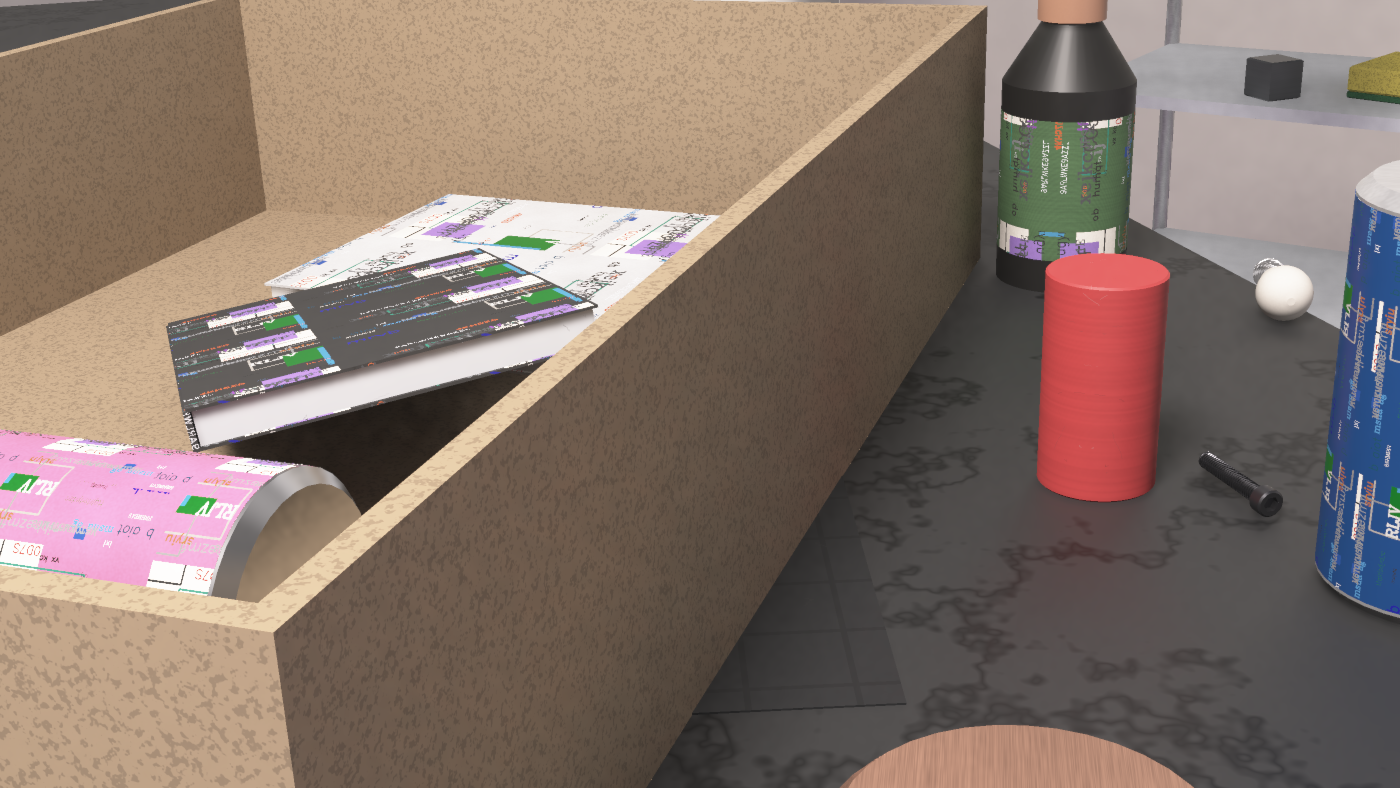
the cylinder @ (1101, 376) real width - 3.8 centimeters
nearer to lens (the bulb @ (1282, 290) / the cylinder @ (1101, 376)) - The cylinder
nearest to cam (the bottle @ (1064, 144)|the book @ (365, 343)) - The book
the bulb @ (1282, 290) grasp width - 2.4 centimeters
